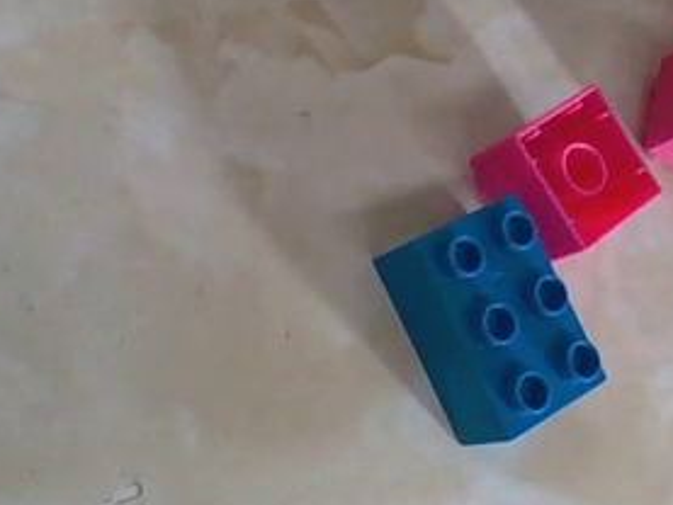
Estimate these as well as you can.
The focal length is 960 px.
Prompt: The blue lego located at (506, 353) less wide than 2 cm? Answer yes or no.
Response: No

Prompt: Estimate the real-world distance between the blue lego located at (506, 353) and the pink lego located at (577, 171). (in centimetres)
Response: 5.0 cm

